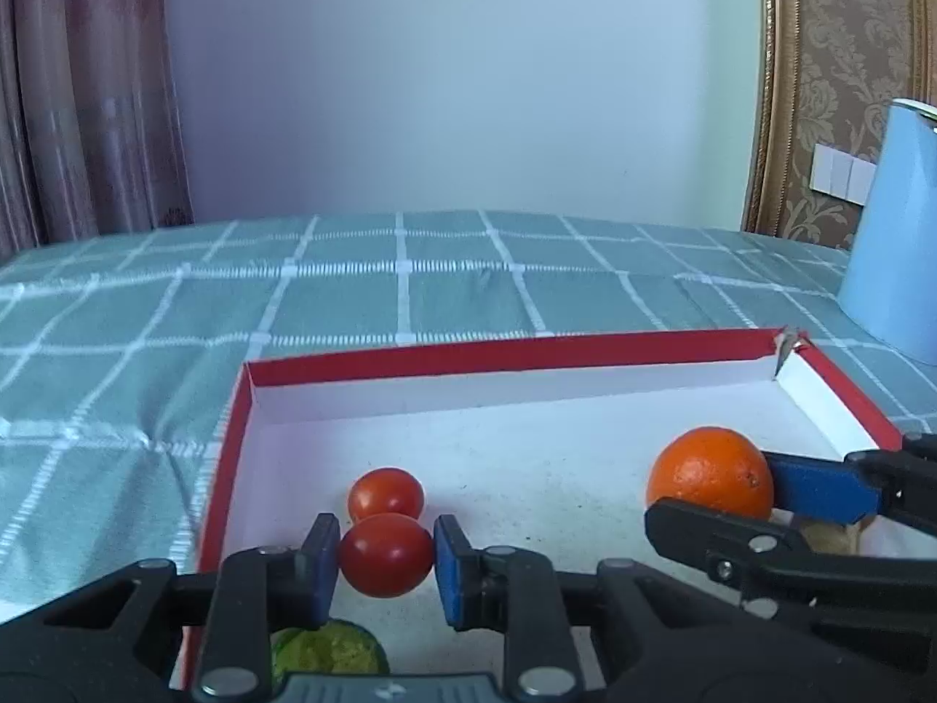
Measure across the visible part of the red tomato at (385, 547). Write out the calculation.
Real size ~ 2.3 cm
Endpoints: (385, 513), (385, 597)
Size in pixels = 597 - 513 = 84 px
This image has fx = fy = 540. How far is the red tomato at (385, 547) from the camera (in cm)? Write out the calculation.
Distance from the camera = focal length * real size / size in pixels = 540 * 2.3 / 84 = 14.8 cm
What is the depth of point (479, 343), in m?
0.25
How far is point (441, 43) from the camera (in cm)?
88.3
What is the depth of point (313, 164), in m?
1.08
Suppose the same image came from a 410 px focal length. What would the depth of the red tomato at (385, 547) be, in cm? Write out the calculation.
Distance from the camera = focal length * real size / size in pixels = 410 * 2.3 / 84 = 11.2 cm
